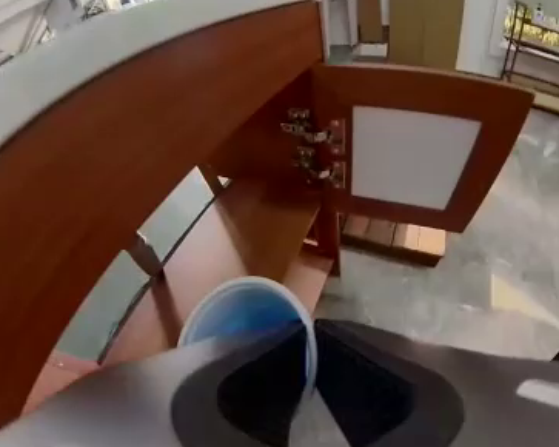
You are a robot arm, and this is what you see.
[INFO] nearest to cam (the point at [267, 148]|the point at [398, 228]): point at [267, 148]
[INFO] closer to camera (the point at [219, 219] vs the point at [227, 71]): point at [227, 71]
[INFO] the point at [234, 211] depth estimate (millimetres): 449
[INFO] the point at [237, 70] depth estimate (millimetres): 144
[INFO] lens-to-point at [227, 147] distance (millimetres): 467
